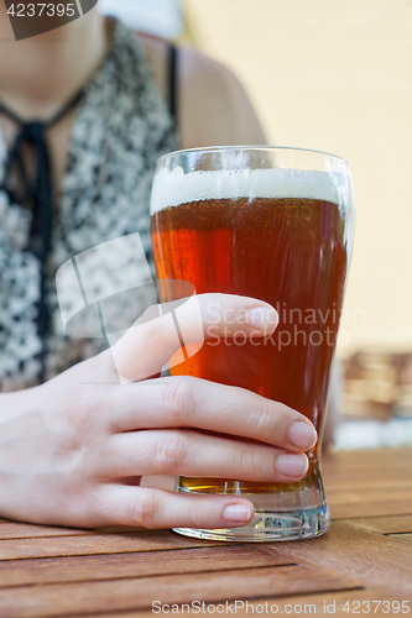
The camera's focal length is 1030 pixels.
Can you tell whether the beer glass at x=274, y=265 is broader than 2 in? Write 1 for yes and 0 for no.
1
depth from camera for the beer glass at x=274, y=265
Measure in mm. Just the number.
384
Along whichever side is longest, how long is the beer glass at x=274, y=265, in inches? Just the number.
5.8
